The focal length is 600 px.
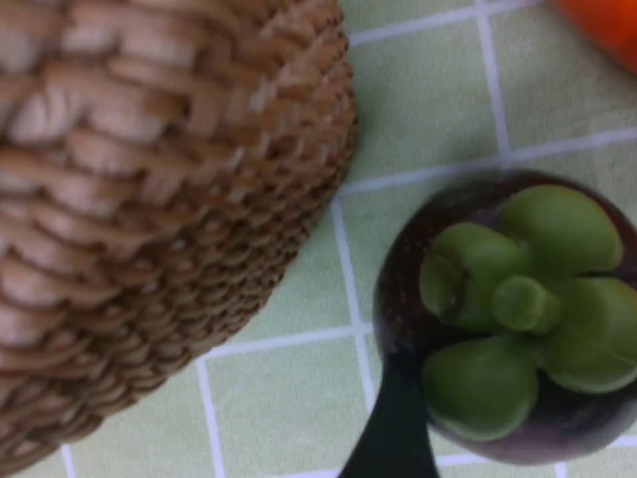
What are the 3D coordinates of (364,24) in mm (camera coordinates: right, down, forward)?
(13, -59, 166)

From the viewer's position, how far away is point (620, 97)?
0.512 feet

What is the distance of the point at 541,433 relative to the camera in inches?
4.16

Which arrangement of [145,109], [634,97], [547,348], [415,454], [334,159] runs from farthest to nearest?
[634,97]
[334,159]
[547,348]
[415,454]
[145,109]

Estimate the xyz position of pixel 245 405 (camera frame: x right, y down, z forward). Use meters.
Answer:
(-0.020, 0.047, 0.170)

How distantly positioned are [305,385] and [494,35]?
0.357ft

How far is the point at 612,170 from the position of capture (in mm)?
157

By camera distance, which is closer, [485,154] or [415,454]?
[415,454]

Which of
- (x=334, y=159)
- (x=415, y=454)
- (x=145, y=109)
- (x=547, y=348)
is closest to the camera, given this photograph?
(x=145, y=109)

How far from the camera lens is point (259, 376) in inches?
6.68

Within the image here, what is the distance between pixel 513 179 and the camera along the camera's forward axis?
0.393 ft

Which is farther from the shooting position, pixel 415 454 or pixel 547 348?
pixel 547 348

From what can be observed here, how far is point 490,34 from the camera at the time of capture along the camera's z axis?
6.36 inches

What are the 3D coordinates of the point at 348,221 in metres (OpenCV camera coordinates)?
(0.008, -0.005, 0.166)

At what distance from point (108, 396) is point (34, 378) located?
0.79 inches

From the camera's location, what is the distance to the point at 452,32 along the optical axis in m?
0.163

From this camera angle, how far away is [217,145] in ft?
0.222

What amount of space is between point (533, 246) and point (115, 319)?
69mm

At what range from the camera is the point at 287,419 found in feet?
0.553

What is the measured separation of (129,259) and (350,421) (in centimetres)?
11.5

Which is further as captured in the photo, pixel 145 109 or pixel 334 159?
pixel 334 159
